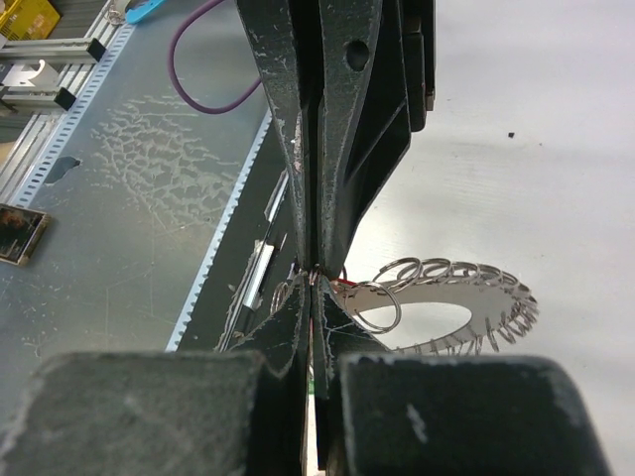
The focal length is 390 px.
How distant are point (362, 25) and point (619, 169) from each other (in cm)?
34.3

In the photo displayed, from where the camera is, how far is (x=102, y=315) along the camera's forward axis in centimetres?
44.7

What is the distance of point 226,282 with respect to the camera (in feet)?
1.366

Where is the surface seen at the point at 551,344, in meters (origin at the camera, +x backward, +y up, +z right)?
(-0.309, -0.085, 0.188)

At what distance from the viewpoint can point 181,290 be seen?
0.430 meters

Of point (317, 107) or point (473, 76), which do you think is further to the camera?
point (473, 76)

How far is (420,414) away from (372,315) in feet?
1.085

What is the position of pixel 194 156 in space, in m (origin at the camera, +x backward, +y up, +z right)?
(-0.504, 0.108, -0.160)

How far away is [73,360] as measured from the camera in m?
0.034

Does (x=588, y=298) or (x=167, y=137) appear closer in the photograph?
(x=588, y=298)

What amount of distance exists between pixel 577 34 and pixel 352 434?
0.524m

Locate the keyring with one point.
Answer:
(487,290)

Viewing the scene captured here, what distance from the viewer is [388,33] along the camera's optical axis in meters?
0.129

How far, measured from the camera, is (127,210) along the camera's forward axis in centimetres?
50.1

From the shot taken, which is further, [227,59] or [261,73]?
[227,59]

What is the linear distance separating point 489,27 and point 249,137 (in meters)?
0.314

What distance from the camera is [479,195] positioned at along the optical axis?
1.228 ft

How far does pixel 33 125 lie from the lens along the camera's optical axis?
645mm
